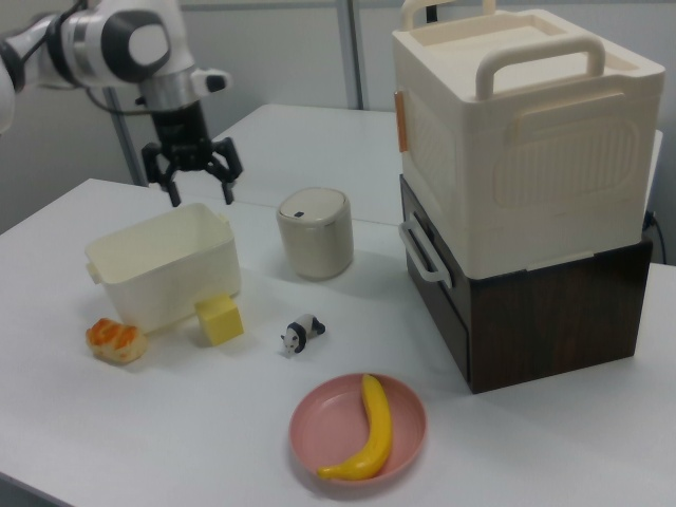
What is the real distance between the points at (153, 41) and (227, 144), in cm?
19.2
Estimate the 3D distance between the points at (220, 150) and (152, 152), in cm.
11.5
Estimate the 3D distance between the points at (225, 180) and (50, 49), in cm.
29.7
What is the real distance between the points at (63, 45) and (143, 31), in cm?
10.0
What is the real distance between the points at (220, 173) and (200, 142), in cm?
5.6
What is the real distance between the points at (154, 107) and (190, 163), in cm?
10.6
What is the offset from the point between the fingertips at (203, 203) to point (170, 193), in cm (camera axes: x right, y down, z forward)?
-5.0, -1.4, -1.1
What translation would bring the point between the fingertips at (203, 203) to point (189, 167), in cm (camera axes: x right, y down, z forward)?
-1.2, -5.2, -4.3
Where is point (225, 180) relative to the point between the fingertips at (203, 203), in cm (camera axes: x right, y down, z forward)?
4.3, -3.2, -4.5
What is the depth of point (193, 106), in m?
0.944
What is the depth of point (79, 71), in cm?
81.0
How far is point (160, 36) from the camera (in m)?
0.829
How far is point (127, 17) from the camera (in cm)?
79.2
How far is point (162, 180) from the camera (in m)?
1.006
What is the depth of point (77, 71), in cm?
81.1
